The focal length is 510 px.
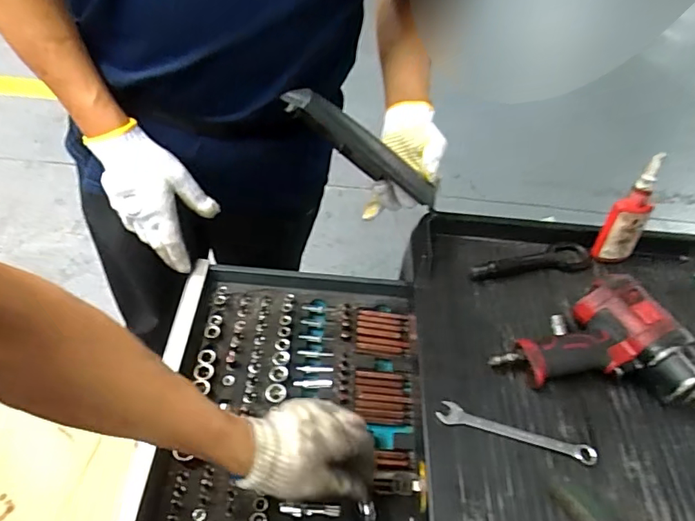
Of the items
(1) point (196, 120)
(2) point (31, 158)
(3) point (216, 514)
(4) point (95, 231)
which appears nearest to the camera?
(3) point (216, 514)

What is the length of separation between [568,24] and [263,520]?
1.34 m

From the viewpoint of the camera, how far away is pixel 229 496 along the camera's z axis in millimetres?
559

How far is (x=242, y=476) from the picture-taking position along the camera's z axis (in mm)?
456

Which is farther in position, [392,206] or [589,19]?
[589,19]

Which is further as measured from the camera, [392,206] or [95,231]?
[95,231]

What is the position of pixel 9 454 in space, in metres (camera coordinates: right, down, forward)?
(-0.969, 0.555, 1.457)

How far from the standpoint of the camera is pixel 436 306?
64.8 centimetres

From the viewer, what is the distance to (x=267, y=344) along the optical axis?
2.279ft

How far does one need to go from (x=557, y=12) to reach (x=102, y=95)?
1127mm

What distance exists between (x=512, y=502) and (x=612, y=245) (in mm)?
376

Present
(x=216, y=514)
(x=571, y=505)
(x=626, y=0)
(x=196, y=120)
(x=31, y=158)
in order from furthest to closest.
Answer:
1. (x=31, y=158)
2. (x=626, y=0)
3. (x=196, y=120)
4. (x=216, y=514)
5. (x=571, y=505)

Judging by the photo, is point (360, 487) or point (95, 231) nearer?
point (360, 487)

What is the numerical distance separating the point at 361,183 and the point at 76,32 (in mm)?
1586

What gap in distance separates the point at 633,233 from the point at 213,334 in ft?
1.90

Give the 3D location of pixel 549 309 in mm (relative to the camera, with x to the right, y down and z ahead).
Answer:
(260, 63, 655)

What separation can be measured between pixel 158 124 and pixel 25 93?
2.03 metres

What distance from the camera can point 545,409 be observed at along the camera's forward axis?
565mm

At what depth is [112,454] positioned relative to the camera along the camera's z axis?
1.49 metres

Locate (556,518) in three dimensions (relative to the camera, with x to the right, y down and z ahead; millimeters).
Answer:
(199, 247, 485)

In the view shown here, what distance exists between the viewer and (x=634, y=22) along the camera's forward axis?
1.33 m

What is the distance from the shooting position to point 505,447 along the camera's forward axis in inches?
20.94

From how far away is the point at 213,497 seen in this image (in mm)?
558
